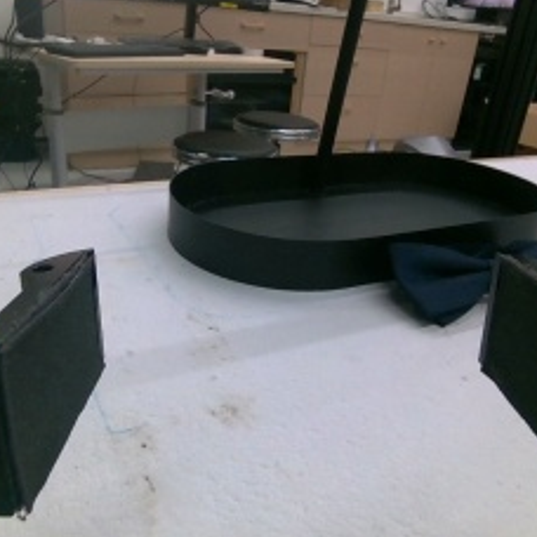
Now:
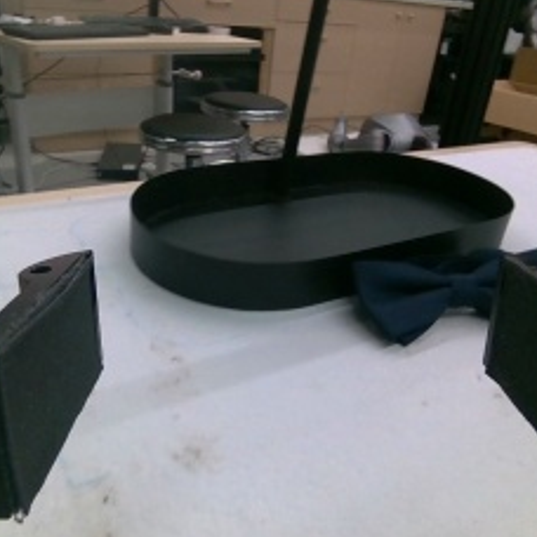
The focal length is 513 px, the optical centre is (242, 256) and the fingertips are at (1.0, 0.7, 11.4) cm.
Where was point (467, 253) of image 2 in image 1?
[504, 243]
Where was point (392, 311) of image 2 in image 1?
[430, 291]
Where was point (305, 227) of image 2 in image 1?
[340, 215]
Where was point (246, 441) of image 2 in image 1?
[283, 402]
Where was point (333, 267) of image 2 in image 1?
[369, 249]
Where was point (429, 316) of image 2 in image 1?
[468, 299]
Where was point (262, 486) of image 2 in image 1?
[299, 442]
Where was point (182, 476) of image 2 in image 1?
[219, 430]
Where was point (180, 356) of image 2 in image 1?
[217, 326]
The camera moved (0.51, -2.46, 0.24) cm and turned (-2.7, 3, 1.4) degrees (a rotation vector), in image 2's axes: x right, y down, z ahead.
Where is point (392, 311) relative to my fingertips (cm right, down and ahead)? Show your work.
Same point in image 1: (430, 291)
Lens distortion: small
With the camera's turn undone = (430, 291) rotated by (2.7, -3, -1.4) degrees = (400, 262)
Disparity in y = 262 - 311 = -49 px
Pixels from centre = 262 - 256 = 6 px
Depth = (focal length * move down - pixels from centre * move ahead) / disparity = (513 * (-2.46) - 6 * 0.24) / (-49) = (-1261.98 - 1.44) / (-49) = -1263.42 / (-49) = 25.8 cm
Right of the camera = (x - centre x) * depth / focal length = (392 - 242) * 25.8 / 513 = 7.5 cm
Down from the camera = (y - centre y) * depth / focal length = (311 - 256) * 25.8 / 513 = 2.8 cm
From the fingertips = (right, down, depth) - fingertips = (7.5, 2.8, 25.8) - (1.0, 0.7, 11.4) = (6.5, 2.1, 14.4) cm
Would the fingertips close on that exact spot? no
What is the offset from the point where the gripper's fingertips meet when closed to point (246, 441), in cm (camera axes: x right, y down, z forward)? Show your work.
Same point in image 1: (283, 402)
Lens distortion: small
With the camera's turn undone = (283, 402) rotated by (2.7, -3, -1.4) degrees = (259, 375)
Disparity in y = 375 - 441 = -66 px
Pixels from centre = 375 - 256 = 119 px
Depth = (focal length * move down - pixels from centre * move ahead) / disparity = (513 * (-2.46) - 119 * 0.24) / (-66) = (-1261.98 - 28.56) / (-66) = -1290.54 / (-66) = 19.6 cm
Right of the camera = (x - centre x) * depth / focal length = (246 - 242) * 19.6 / 513 = 0.2 cm
Down from the camera = (y - centre y) * depth / focal length = (441 - 256) * 19.6 / 513 = 7.1 cm
From the fingertips = (right, down, depth) - fingertips = (0.2, 7.1, 19.6) - (1.0, 0.7, 11.4) = (-0.8, 6.4, 8.2) cm
Would the fingertips close on that exact spot? no
